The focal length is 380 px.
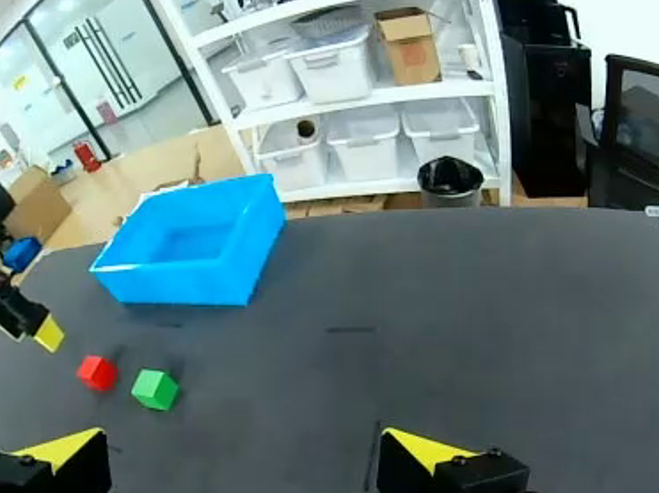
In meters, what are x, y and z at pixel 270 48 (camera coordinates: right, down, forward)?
(-0.216, -0.888, 1.493)

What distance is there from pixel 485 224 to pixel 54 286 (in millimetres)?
713

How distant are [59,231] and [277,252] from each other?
310.8cm

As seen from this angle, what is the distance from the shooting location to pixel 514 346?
28.7cm

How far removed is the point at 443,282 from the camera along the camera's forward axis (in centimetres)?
36.1

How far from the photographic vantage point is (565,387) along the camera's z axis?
0.244 metres

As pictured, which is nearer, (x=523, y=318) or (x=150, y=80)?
(x=523, y=318)

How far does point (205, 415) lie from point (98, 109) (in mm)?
4218

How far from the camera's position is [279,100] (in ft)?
4.786

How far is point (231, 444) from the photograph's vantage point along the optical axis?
277 millimetres

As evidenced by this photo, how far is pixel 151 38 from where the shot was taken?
2900 mm

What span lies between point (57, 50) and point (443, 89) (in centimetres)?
392.2

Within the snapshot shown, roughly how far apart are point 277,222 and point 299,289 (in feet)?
0.377

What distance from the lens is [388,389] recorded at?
0.288m

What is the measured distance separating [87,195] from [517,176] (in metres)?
3.461

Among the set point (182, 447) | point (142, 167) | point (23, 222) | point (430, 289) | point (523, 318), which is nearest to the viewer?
point (182, 447)

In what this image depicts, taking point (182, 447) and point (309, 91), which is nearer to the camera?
point (182, 447)

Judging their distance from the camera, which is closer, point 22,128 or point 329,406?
point 329,406

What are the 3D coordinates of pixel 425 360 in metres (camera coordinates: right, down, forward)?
(0.083, 0.093, 0.300)

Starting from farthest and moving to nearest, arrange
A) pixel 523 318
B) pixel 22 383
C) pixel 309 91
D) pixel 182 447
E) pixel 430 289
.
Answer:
pixel 309 91
pixel 22 383
pixel 430 289
pixel 523 318
pixel 182 447

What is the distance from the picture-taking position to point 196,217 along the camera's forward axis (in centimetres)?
53.7

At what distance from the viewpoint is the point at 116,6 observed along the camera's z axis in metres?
2.642

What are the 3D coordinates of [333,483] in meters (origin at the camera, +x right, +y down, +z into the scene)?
(0.009, 0.171, 0.236)
